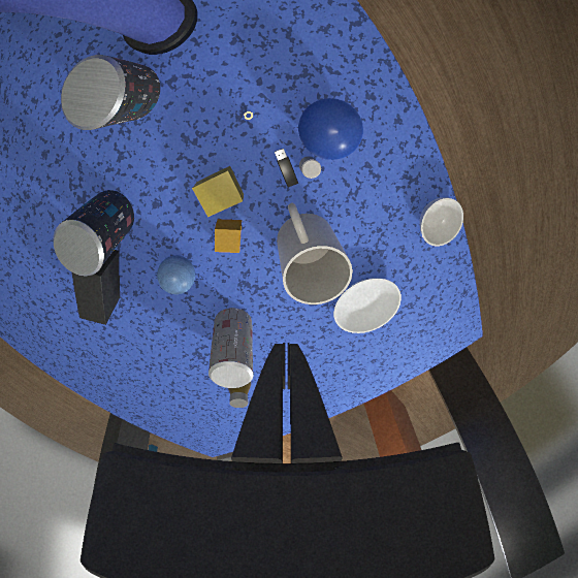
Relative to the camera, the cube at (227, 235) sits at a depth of 0.348 meters.
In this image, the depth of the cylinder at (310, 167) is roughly 0.314 meters.
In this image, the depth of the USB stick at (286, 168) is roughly 0.329 meters.
